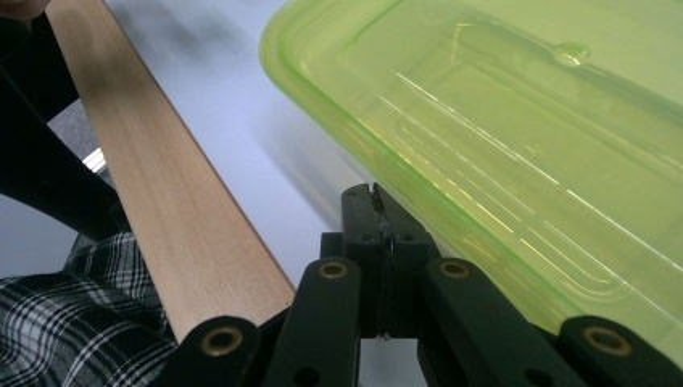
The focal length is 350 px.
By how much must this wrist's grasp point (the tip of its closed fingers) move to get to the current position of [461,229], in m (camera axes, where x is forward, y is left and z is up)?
(0.000, -0.030, -0.005)

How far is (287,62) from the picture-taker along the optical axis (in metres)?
0.182

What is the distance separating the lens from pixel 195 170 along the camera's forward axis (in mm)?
169

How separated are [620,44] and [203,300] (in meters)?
0.198

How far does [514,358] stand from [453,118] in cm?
10.9

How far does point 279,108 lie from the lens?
0.557 feet

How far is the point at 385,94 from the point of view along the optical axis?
0.528ft

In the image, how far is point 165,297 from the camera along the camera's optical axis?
14.8 cm

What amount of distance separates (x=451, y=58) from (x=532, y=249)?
0.096m

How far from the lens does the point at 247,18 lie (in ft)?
0.660

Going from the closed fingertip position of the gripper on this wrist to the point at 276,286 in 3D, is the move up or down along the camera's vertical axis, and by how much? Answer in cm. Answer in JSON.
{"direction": "down", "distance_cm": 3.0}

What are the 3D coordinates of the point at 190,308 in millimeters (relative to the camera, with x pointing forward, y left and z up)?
(143, 62, -48)

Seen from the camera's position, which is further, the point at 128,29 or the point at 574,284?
the point at 128,29

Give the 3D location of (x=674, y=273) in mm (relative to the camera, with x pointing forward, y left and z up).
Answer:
(108, -103, -25)

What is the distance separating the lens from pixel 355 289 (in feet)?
0.212

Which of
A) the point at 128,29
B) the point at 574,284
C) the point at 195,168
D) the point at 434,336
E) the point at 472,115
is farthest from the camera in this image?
the point at 128,29

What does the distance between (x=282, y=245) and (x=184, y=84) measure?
11.5 centimetres

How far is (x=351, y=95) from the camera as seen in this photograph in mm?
165

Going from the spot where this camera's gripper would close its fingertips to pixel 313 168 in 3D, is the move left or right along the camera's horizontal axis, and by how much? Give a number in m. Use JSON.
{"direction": "left", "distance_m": 0.020}

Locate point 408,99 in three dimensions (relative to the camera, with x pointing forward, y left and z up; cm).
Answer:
(15.5, -3.0, 4.2)

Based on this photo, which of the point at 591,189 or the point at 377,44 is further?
the point at 377,44

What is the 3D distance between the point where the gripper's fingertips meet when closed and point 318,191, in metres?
0.037

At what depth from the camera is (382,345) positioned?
98 mm

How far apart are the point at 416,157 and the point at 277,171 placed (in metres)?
0.061

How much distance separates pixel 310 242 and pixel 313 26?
0.120 m

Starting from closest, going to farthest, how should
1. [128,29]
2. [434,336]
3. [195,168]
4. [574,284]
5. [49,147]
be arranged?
[434,336], [574,284], [195,168], [128,29], [49,147]

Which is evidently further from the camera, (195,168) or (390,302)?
(195,168)
